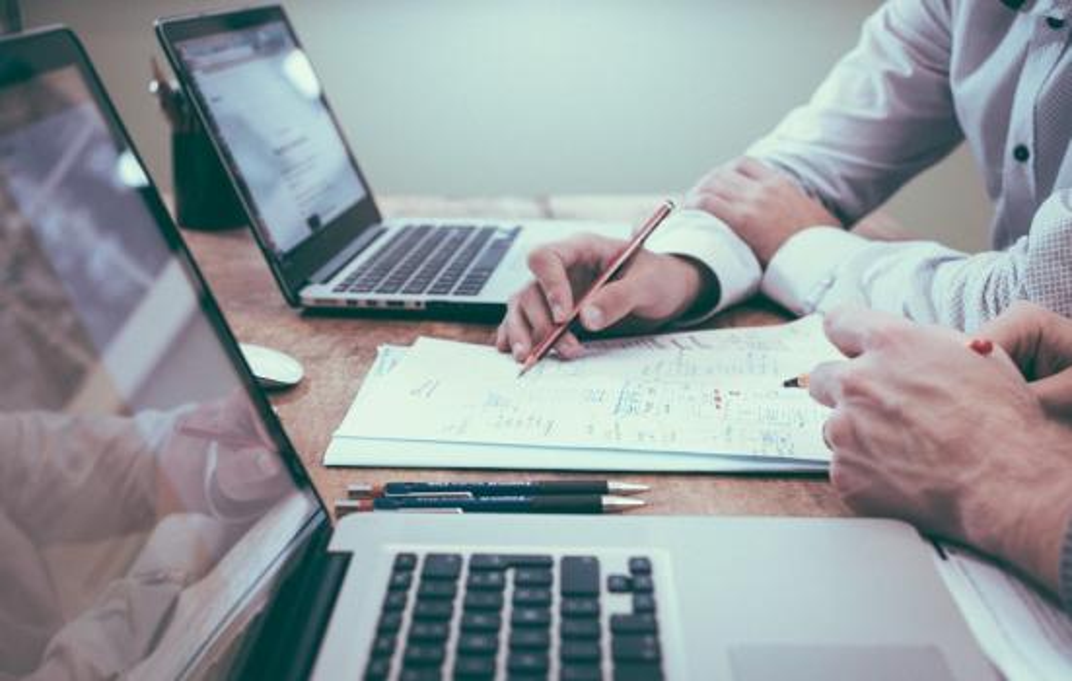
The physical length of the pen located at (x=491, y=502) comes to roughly 13.8 cm.
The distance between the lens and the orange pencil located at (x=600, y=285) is 84.2 cm.
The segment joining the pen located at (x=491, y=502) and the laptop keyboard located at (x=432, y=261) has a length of 34.8 cm.
